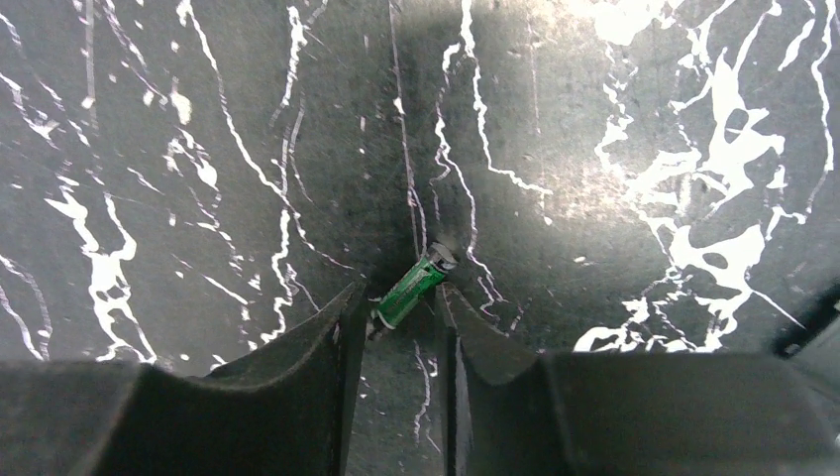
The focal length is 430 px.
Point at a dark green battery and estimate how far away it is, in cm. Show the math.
Position in the image: (424, 277)
Endpoints: (382, 322), (448, 250)
Apparent size = √((448 - 382)² + (322 - 250)²) = 98 px
Real size ≈ 3.5 cm
Depth = focal length · real size / apparent size = 430 · 3.5 / 98 = 15.4 cm
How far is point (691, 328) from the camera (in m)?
0.15
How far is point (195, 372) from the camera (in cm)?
17.9
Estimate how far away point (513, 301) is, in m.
0.15
